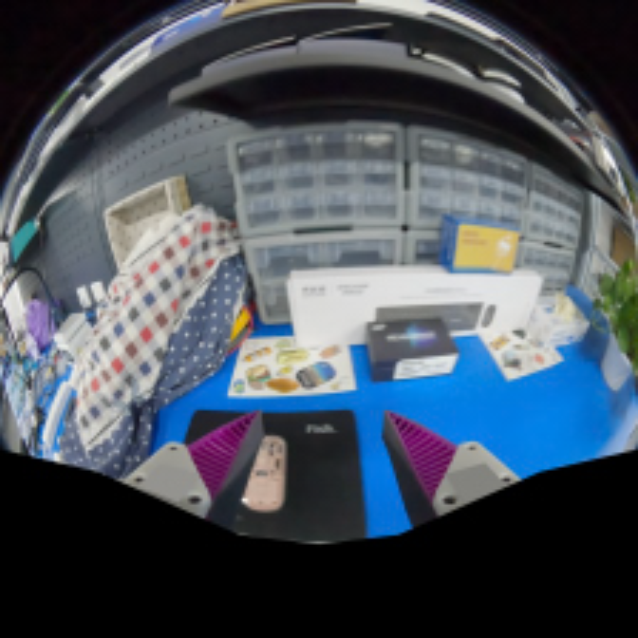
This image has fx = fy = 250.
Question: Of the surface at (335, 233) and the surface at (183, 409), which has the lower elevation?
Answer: surface at (183, 409)

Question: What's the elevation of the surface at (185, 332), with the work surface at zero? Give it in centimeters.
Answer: 10.2

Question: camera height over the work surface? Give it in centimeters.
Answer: 32.0

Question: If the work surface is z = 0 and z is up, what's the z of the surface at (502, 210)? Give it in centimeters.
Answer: 25.6

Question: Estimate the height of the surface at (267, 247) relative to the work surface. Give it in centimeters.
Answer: 18.0

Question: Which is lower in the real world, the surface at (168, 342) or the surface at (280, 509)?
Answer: surface at (280, 509)

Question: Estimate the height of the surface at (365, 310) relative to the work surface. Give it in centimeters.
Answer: 8.0

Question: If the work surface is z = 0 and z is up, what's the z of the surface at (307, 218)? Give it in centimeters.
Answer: 22.7

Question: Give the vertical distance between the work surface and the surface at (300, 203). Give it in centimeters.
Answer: 25.4

